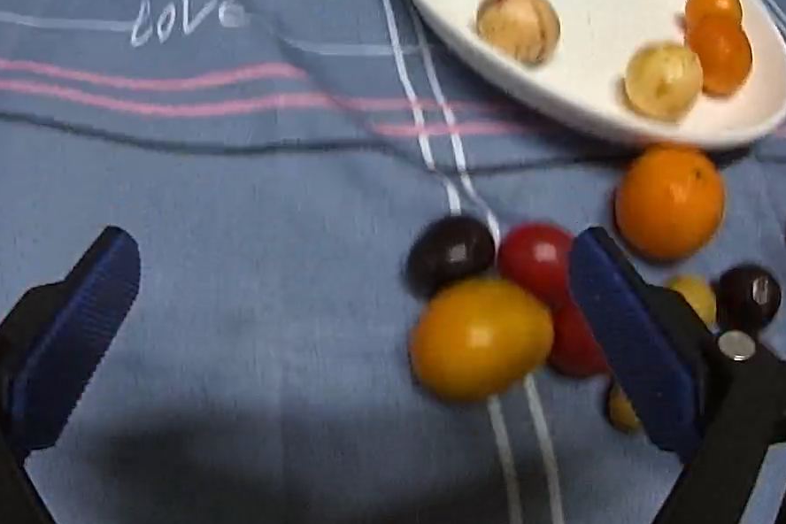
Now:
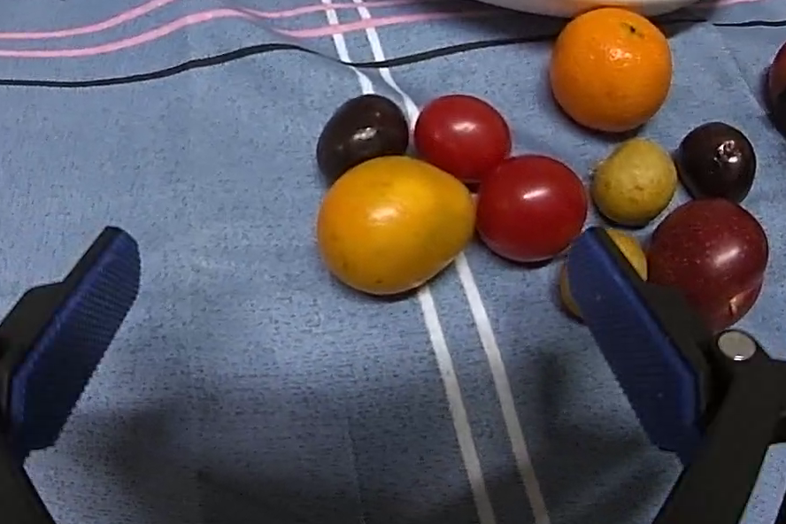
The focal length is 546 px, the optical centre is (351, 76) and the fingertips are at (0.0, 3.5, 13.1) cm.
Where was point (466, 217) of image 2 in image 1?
[547, 341]
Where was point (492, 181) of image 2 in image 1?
[566, 305]
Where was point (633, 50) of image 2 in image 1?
[696, 193]
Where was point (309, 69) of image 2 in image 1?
[398, 173]
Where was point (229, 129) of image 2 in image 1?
[318, 224]
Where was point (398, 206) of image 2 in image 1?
[494, 333]
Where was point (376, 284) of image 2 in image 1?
[462, 396]
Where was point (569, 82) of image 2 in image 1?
[636, 217]
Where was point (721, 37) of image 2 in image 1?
[762, 172]
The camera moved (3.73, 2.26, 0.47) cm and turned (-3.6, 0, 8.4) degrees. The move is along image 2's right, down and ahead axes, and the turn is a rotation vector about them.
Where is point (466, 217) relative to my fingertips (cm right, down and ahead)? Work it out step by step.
Same point in image 1: (547, 341)
Lens distortion: too large to triangulate
Depth by eye ~ 13.7 cm
Right of the camera ~ 3.0 cm
Down from the camera ~ 3.7 cm
From the fingertips = (right, down, depth) - fingertips = (3.0, 3.7, 13.7) - (0.0, 3.5, 13.1) = (3.0, 0.2, 0.6) cm
Between the fingers? maybe
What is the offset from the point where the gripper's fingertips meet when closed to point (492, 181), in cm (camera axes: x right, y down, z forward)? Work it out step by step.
Same point in image 1: (566, 305)
Lens distortion: too large to triangulate
Depth by eye ~ 14.7 cm
Right of the camera ~ 4.0 cm
Down from the camera ~ 2.9 cm
From the fingertips = (right, down, depth) - fingertips = (4.0, 2.9, 14.7) - (0.0, 3.5, 13.1) = (4.0, -0.6, 1.6) cm
Between the fingers? no
